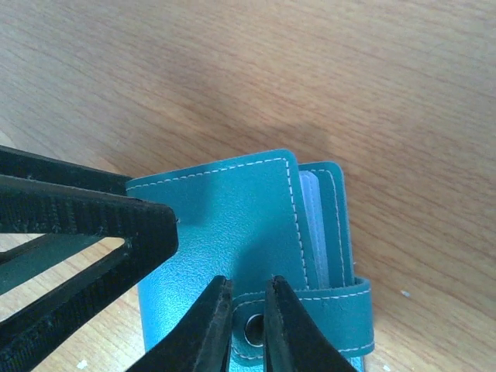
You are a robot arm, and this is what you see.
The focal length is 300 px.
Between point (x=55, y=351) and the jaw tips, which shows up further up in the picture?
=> the jaw tips
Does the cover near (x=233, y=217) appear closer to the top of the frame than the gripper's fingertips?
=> yes
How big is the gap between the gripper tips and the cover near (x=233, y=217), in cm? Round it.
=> 2 centimetres
